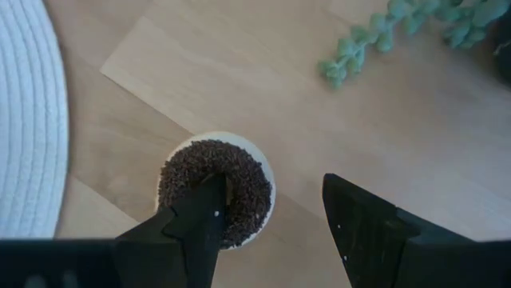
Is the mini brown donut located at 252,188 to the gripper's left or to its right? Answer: Left.
